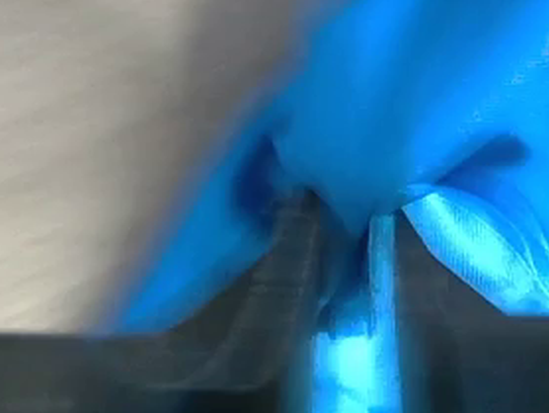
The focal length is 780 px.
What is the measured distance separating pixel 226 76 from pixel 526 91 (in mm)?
63

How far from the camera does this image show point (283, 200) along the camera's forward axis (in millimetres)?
140

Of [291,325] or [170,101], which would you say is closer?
[291,325]

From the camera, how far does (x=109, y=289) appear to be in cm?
17.5

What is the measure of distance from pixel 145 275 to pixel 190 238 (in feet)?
0.05

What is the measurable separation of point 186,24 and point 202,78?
11mm

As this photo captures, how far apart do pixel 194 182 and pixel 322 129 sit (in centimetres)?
3.3

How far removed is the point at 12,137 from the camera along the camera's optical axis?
0.500ft

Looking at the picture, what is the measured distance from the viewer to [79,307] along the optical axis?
0.18 m

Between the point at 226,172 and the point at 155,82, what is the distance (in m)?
0.02

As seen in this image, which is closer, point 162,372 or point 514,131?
point 162,372

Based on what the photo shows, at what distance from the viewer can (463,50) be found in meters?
0.15

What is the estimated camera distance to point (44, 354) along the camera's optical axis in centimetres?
3.6

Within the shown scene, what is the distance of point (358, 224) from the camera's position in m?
0.14

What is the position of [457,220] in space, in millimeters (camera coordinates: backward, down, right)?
(-170, 3, 41)

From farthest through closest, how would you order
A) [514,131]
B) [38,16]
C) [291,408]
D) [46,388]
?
[514,131] > [38,16] > [291,408] > [46,388]

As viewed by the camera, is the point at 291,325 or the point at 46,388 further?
the point at 291,325

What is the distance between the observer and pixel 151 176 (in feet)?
0.53

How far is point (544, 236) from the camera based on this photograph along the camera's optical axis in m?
0.19

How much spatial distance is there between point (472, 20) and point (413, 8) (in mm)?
12

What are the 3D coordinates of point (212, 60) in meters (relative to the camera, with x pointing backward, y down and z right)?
(-0.152, -0.029, -0.012)

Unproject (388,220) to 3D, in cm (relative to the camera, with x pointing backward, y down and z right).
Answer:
(-12.3, 0.2, 1.8)

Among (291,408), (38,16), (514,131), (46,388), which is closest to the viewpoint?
(46,388)
